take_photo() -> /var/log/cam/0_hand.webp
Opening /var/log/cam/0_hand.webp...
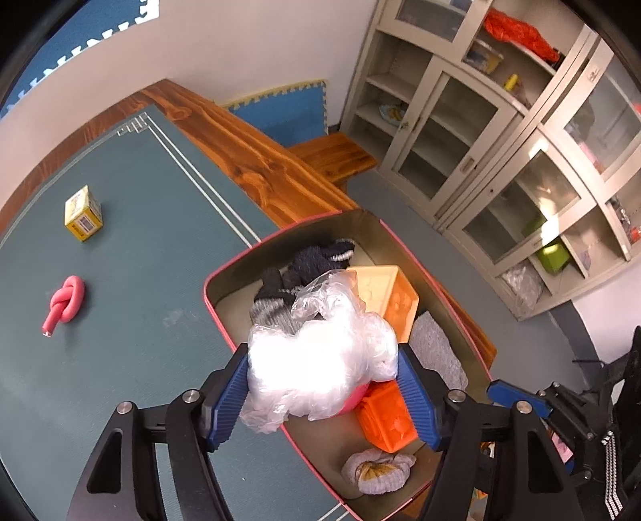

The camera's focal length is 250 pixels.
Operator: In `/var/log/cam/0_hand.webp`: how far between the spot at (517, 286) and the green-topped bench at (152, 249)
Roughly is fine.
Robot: Straight line: 164 centimeters.
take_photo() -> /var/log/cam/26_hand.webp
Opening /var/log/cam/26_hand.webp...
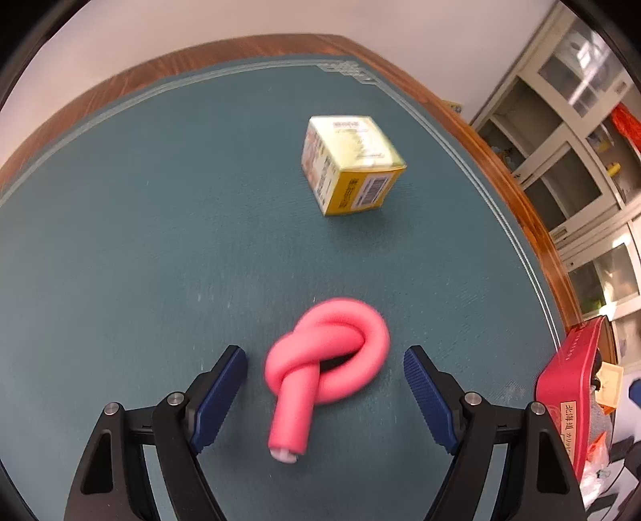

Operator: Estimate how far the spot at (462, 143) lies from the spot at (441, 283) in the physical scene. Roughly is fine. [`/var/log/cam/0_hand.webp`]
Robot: Estimated: 87 centimeters.
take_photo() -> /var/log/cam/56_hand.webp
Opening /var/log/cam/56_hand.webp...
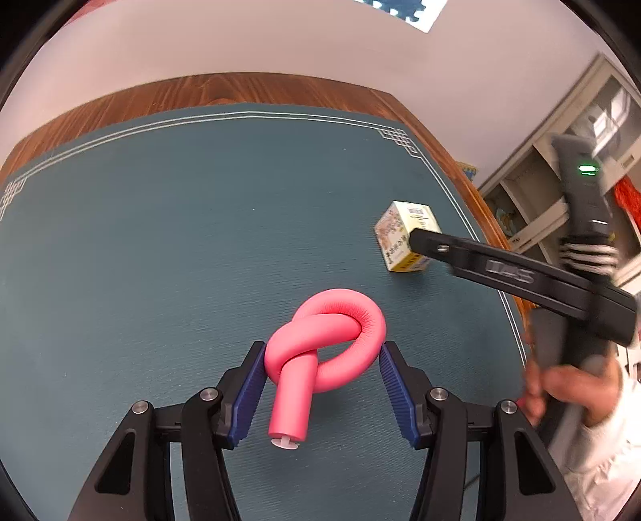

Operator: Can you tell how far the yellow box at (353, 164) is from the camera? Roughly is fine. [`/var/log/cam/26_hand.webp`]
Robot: It's about 12 centimeters away.
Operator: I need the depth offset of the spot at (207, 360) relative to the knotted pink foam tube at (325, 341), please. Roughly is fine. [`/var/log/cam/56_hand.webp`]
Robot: 4 centimeters more distance.
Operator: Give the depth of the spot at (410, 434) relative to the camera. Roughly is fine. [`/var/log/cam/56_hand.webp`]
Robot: I'd estimate 7 centimeters.
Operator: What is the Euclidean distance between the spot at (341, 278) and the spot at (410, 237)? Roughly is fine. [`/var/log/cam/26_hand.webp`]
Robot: The distance is about 7 centimeters.
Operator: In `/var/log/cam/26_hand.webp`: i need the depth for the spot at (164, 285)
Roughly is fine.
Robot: Roughly 12 centimeters.
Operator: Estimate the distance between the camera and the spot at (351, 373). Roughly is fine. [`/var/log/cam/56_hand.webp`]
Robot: 11 centimeters from the camera.
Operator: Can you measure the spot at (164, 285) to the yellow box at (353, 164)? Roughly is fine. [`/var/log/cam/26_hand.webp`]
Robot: ~13 centimeters
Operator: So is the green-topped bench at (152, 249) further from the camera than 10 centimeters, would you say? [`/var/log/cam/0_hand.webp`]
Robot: yes
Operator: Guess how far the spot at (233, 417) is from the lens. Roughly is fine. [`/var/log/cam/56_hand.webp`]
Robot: Roughly 7 centimeters from the viewpoint.
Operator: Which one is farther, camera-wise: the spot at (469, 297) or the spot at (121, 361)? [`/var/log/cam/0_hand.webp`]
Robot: the spot at (469, 297)
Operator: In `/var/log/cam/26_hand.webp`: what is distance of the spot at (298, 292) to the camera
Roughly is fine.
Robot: That's 14 centimeters.
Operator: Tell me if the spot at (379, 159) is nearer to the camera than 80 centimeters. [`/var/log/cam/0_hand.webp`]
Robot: no
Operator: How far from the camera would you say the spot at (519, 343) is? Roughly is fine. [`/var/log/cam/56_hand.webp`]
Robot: That's 26 centimeters.
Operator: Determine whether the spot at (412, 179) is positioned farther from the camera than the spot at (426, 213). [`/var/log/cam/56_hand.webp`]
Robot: yes
